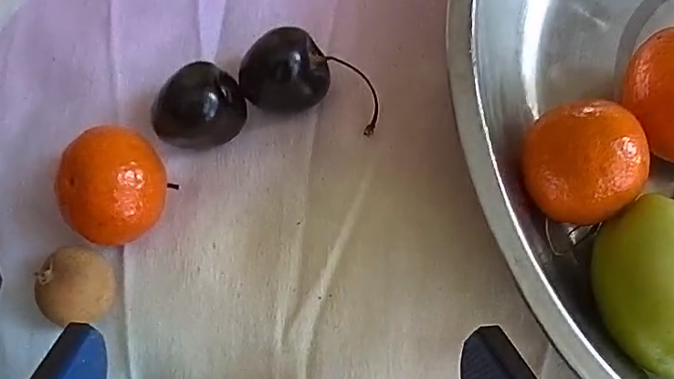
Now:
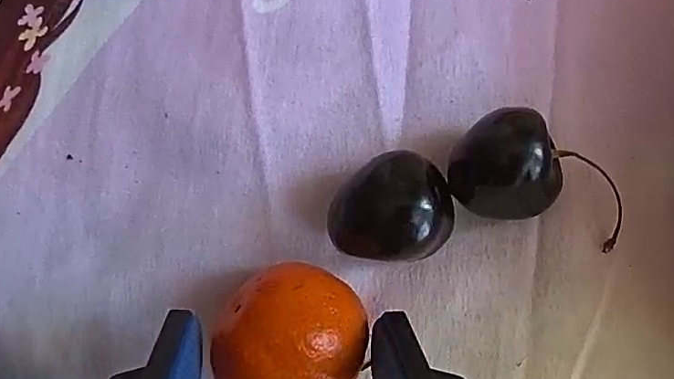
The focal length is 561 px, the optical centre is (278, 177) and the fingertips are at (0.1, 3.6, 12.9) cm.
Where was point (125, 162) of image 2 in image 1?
[23, 95]
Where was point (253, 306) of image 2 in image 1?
[76, 152]
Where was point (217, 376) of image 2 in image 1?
[63, 220]
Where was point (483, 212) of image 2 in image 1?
[266, 107]
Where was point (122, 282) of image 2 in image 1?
[14, 181]
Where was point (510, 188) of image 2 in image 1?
[281, 85]
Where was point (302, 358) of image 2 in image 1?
[112, 187]
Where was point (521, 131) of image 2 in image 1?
[287, 42]
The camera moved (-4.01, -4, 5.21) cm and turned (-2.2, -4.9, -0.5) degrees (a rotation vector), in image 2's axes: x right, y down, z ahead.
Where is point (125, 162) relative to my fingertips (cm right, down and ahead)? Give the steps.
Same point in image 1: (23, 95)
Lens distortion: too large to triangulate
Depth: about 17.6 cm
Right of the camera = (x - centre x) * depth / focal length = (125 - 278) * 17.6 / 561 = -4.8 cm
Down from the camera = (y - centre y) * depth / focal length = (162 - 177) * 17.6 / 561 = -0.5 cm
Offset = (right, down, depth) - fingertips = (-4.8, -0.5, 17.6) - (0.1, 3.6, 12.9) = (-4.9, -4.1, 4.7) cm
If I closed now, would that point be between the fingertips? no
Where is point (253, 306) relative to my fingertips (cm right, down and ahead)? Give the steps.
Same point in image 1: (76, 152)
Lens distortion: small
Corrected for the turn = (76, 152) rotated by (2.2, 4.9, 0.5) degrees = (129, 130)
Shift in y = 130 - 306 = -176 px
Pixels from centre = 130 - 177 = -47 px
Depth = (focal length * move down - pixels from centre * move ahead) / shift = (561 * (-4) - (-47) * 5.21) / (-176) = (-2244 - (-244.87)) / (-176) = -1999.13 / (-176) = 11.4 cm
Right of the camera = (x - centre x) * depth / focal length = (253 - 278) * 11.4 / 561 = -0.5 cm
Down from the camera = (y - centre y) * depth / focal length = (306 - 177) * 11.4 / 561 = 2.6 cm
Offset = (right, down, depth) - fingertips = (-0.5, 2.6, 11.4) - (0.1, 3.6, 12.9) = (-0.6, -1.0, -1.5) cm
If I closed now, would that point be between the fingertips? maybe
